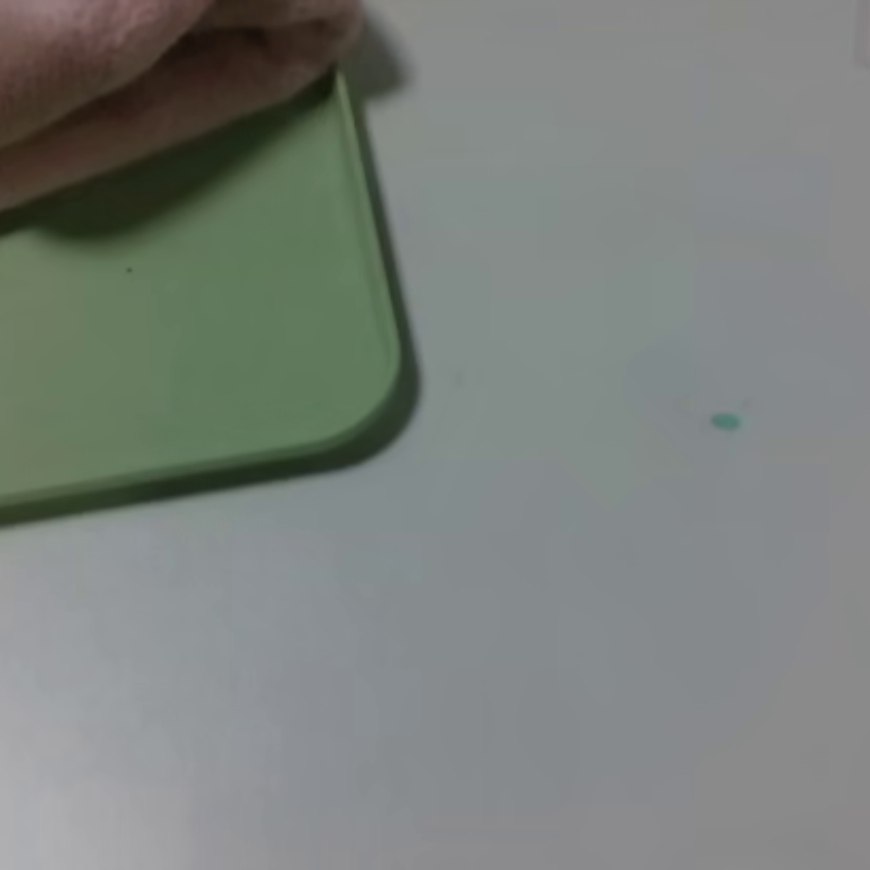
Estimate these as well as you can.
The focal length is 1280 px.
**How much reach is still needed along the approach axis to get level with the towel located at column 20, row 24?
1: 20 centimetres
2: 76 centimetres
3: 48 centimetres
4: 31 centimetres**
4

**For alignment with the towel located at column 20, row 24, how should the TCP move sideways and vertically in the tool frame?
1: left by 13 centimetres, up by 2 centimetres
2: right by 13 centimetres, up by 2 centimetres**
1

